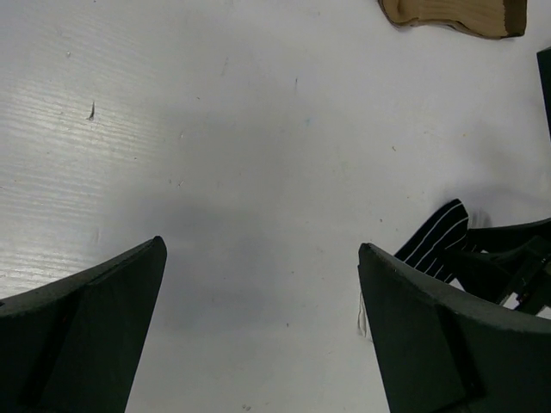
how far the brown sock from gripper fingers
0.41 m
